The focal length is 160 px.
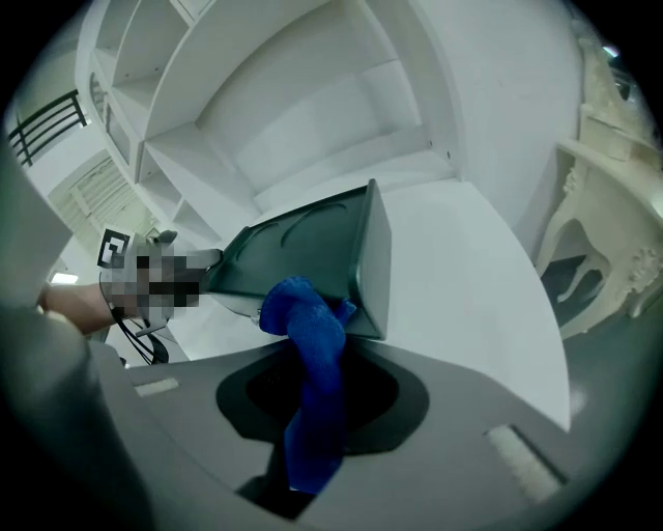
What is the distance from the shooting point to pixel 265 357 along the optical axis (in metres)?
0.07

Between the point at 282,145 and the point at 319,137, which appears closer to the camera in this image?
the point at 319,137

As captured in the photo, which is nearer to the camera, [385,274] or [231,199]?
[385,274]

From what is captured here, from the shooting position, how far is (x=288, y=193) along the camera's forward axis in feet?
1.87

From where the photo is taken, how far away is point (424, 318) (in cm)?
11.8

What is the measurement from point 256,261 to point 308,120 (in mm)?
485

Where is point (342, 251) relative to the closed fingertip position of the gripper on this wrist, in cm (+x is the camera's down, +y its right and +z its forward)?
(-6.1, 1.7, 1.7)

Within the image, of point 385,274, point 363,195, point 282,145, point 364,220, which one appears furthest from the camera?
point 282,145

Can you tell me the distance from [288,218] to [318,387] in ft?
0.68

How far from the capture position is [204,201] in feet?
1.49

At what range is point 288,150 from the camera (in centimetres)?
47.4

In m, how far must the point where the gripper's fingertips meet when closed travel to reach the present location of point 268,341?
0.10

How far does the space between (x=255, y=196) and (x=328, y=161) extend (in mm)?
370

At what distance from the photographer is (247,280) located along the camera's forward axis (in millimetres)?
158

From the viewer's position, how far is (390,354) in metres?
0.07

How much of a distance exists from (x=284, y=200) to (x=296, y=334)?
0.61 metres

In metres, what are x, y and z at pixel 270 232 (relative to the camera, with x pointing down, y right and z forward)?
(-0.041, -0.085, 0.217)

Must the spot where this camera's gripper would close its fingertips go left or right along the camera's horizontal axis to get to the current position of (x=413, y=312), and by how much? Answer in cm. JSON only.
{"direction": "right", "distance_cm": 8.3}

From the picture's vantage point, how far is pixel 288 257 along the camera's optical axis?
5.95 inches

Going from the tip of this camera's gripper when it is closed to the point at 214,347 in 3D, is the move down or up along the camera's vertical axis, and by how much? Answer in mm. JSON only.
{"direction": "down", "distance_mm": 94}

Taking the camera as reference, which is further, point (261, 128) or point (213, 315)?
point (261, 128)

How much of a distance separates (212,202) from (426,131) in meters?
0.72

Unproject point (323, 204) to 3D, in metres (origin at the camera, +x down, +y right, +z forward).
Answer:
(-0.072, -0.007, 0.194)

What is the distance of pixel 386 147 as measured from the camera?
0.38m

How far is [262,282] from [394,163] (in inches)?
16.41

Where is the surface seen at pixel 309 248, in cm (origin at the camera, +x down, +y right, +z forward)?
(-1.2, -1.9, 14.6)

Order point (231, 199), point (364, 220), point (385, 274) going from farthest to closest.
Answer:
1. point (231, 199)
2. point (385, 274)
3. point (364, 220)
